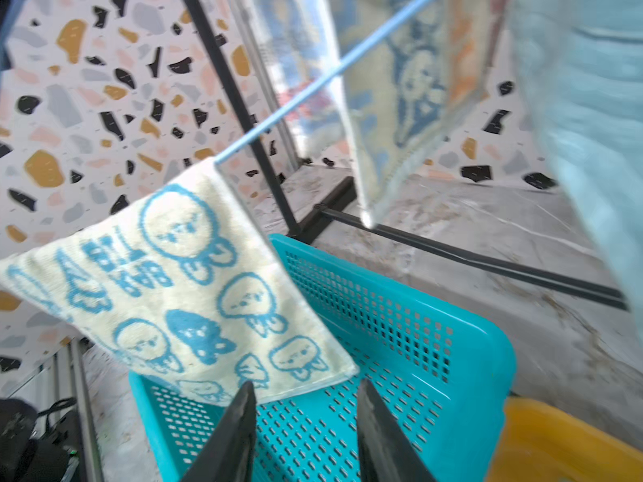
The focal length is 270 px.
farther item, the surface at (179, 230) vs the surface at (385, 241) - the surface at (385, 241)
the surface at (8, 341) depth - 0.514 metres
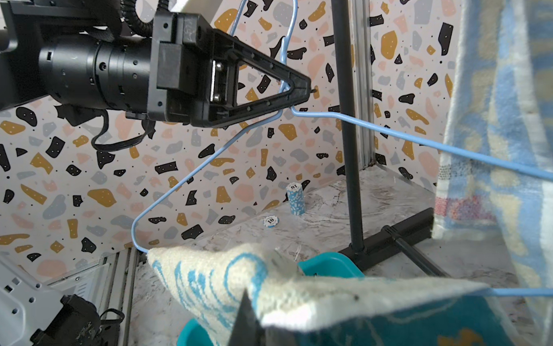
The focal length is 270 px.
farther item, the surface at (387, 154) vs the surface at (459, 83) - the surface at (387, 154)
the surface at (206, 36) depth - 0.172 metres
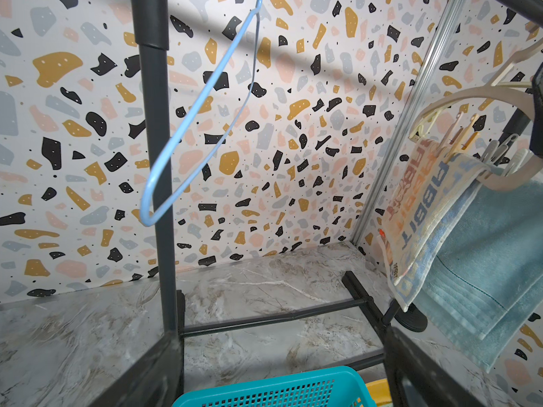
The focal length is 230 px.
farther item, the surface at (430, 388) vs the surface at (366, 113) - the surface at (366, 113)
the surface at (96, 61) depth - 0.403 metres
